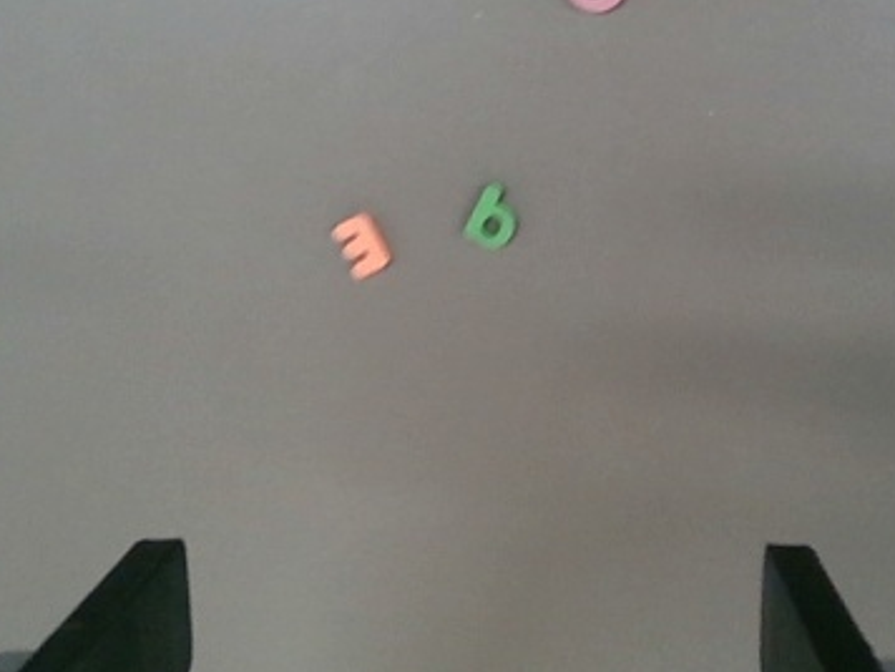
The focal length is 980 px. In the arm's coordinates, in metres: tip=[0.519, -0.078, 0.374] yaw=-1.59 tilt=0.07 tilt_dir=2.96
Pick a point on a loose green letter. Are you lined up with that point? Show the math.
Loose green letter: at (491, 217)
Going straight down, the gripper lands at: (525, 234)
Error right in the picture ≈ -0.018 m
Error up in the picture ≈ 0.011 m
Picture right, in the arm's axes = (cos(yaw), sin(yaw)) = (cos(-1.59), sin(-1.59)) = (-0.019, -1.000)
Picture up, in the arm's axes = (-sin(yaw), cos(yaw)) = (1.000, -0.019)
Move = error right · picture right + error up · picture up = -0.018 · (-0.019, -1.000) + 0.011 · (1.000, -0.019) = (0.011, 0.018) m
Target = tip + move = (0.519, -0.078) + (0.011, 0.018) = (0.530, -0.060) m
Distance to move = √(0.011² + 0.018²) = 0.021 m
Lined up (within 0.02 m)? 0.021 ≥ 0.02, so no
